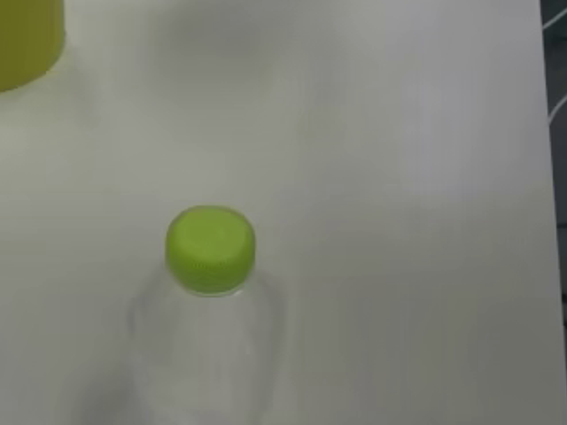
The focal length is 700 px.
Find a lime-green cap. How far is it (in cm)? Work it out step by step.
Position in the image: (195, 248)
Edge pixels: (165, 249), (254, 249)
Size in pixels = 254 - 165 = 89 px
True size ≈ 3.0 cm
Distance = focal length · true size / size in pixels = 700 · 3.0 / 89 = 23.6 cm
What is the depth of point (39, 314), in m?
0.457
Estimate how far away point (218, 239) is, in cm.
23.7
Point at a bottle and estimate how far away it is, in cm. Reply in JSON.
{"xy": [204, 342], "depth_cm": 25.7}
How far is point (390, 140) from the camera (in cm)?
58.5
